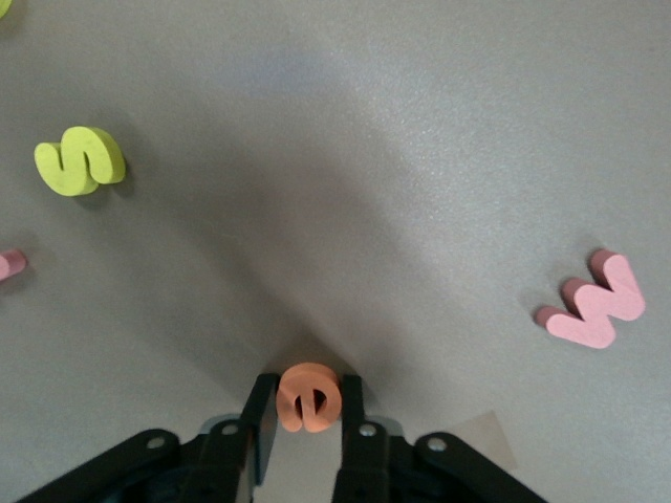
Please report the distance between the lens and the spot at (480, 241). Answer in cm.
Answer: 15
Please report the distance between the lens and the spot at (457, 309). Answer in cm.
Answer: 15
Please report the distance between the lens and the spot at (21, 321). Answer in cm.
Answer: 15
